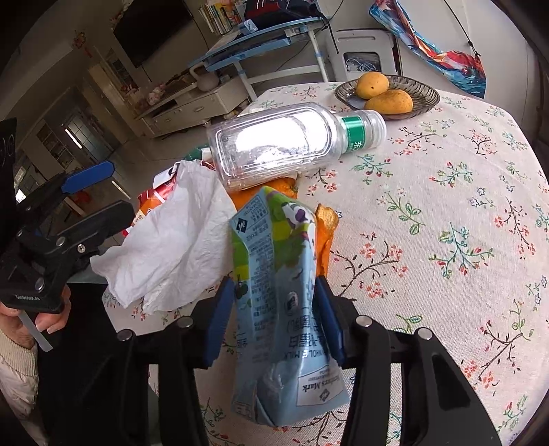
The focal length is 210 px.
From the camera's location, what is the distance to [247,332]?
9.8 centimetres

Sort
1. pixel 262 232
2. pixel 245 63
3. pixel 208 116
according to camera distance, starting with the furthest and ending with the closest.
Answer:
pixel 208 116
pixel 245 63
pixel 262 232

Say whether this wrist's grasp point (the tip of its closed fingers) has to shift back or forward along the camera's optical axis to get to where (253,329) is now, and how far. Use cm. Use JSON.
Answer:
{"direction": "back", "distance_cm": 3.2}

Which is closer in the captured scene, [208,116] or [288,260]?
[288,260]

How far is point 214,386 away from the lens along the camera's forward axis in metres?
0.112

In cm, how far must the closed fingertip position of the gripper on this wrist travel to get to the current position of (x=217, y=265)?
5.2

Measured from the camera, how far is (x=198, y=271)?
0.154 metres

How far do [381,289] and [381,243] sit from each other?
0.033 m

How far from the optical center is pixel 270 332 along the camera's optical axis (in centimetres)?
8.9

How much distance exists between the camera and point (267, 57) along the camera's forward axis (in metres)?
1.127

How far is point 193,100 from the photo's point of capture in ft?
4.424

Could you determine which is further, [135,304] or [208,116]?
[208,116]

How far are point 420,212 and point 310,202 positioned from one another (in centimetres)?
9.2

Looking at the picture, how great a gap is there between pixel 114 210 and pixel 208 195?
7.8cm

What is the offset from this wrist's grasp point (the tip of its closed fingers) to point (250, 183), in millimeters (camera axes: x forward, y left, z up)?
(33, 20, 73)

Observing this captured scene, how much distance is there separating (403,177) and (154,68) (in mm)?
2701

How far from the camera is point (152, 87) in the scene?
5.189ft

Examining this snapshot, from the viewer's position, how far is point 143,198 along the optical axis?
8.85 inches

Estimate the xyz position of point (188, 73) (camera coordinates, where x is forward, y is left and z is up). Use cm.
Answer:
(118.2, 65.5, 119.8)

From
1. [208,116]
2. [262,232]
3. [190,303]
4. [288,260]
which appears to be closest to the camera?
[288,260]

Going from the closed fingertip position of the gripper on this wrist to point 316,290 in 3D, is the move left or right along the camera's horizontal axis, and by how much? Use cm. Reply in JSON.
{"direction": "right", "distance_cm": 1.8}

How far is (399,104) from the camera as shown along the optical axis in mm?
175

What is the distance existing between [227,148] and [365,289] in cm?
13.6

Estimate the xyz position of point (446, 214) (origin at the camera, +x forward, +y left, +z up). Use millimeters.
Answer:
(122, -132, 12)

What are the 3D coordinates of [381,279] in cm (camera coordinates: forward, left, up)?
(12.0, -6.8, -3.1)

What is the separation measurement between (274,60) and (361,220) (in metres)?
1.554
